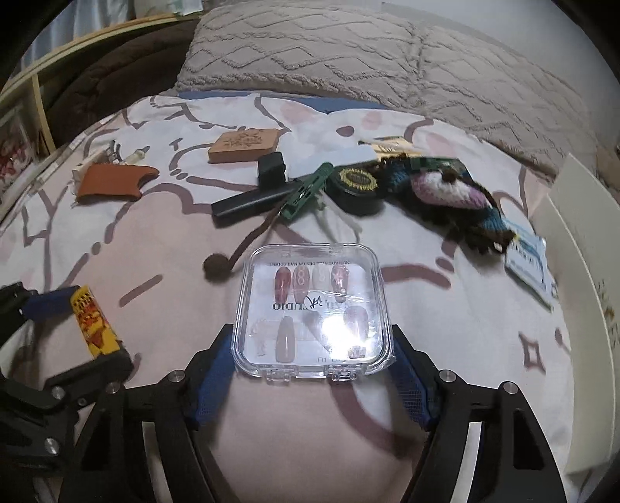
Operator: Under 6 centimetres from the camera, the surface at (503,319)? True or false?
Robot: False.
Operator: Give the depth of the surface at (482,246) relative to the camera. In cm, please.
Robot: 14.8
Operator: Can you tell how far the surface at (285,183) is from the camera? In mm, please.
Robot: 190
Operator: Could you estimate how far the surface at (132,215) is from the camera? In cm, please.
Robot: 16.9
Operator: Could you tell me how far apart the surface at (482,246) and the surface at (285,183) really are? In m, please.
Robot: 0.167
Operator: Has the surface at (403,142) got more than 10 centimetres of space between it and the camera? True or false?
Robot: True.
